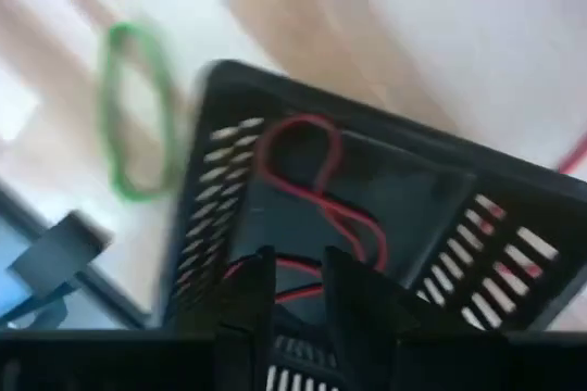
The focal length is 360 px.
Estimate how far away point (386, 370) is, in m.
0.064
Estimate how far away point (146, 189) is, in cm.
16.6
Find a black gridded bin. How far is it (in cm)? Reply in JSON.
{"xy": [497, 226], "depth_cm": 12.4}
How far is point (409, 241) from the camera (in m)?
0.153
